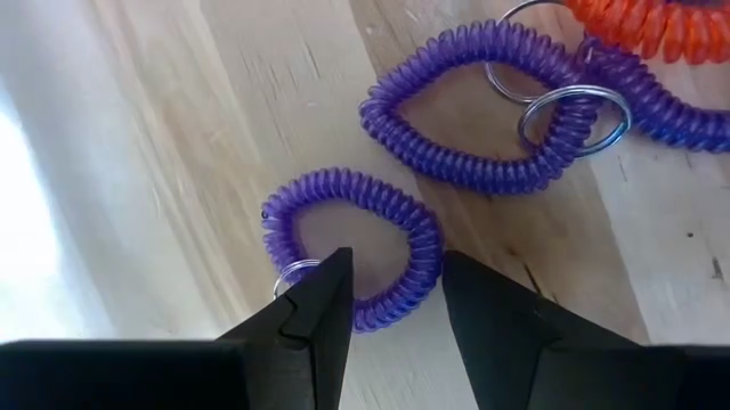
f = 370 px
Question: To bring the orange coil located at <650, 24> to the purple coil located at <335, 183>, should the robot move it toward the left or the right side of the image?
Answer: Left.

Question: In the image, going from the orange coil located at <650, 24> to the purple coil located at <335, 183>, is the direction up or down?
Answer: Down.

